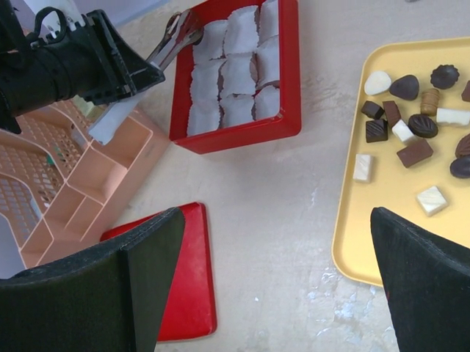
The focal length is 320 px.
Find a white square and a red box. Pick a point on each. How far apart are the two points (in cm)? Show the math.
White square: at (430, 198), depth ≈ 35.2 cm
Red box: at (277, 127), depth ≈ 43.9 cm
Offset in the image plane ≈ 19.4 cm
Depth offset = 43.9 - 35.2 = 8.7 cm
Total distance = √(offset in the image plane² + depth offset²) = √(19.4² + 8.7²) = 21.3 cm
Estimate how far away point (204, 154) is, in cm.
54.0
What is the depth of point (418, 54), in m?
0.41
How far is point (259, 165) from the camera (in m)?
0.48
